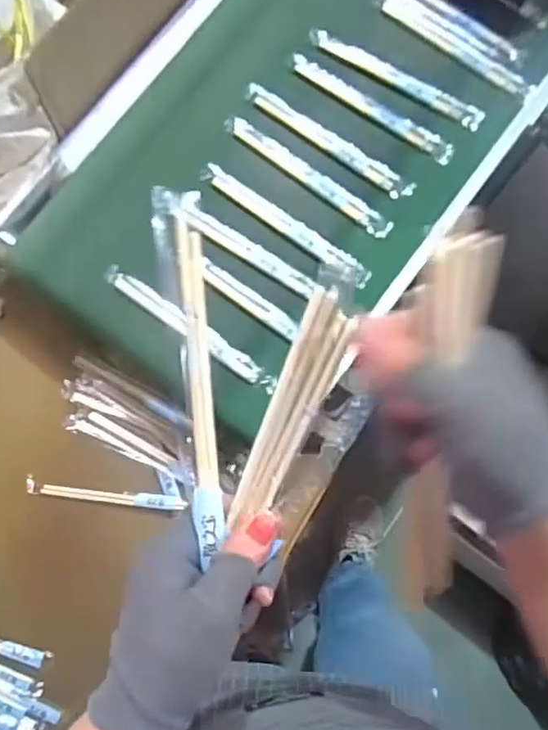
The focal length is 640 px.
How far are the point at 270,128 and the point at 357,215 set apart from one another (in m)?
0.146

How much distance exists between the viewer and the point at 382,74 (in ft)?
2.677

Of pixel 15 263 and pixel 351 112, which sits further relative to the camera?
pixel 351 112

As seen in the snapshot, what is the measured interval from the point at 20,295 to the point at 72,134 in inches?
8.59

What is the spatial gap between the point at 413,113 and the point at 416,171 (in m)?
0.080

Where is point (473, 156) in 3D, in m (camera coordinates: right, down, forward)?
(0.233, -0.242, 0.795)

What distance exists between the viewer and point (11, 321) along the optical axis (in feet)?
2.721

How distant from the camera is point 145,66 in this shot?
77.9 cm

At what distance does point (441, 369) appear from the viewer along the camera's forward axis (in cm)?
30.2

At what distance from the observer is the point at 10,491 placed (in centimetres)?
78.9

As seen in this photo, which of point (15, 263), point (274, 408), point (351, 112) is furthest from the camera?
point (351, 112)

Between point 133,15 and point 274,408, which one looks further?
point 133,15

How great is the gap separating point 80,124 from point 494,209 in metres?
0.603

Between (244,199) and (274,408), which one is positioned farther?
(244,199)

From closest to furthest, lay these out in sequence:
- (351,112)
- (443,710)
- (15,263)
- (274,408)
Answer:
(274,408) → (443,710) → (15,263) → (351,112)

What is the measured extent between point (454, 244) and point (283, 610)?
1107mm

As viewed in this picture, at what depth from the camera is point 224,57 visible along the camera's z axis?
78.6 centimetres

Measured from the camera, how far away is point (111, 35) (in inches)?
28.42

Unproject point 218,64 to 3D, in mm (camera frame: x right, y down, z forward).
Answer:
(-67, -347, 783)

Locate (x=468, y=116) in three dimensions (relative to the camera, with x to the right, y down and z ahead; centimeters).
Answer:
(22.8, -29.0, 80.3)

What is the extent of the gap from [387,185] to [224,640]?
60.3 cm

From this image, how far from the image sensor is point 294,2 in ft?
2.680

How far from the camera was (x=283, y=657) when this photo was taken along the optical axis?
120.2cm
